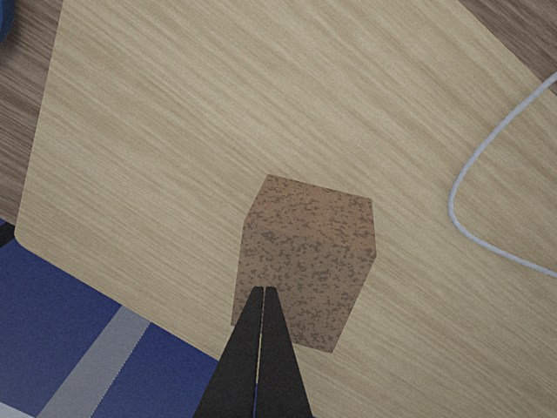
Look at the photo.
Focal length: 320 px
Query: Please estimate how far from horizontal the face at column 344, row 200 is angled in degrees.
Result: 90°
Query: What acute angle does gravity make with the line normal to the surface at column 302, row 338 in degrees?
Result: 0°
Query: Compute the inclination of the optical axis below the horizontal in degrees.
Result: 56°
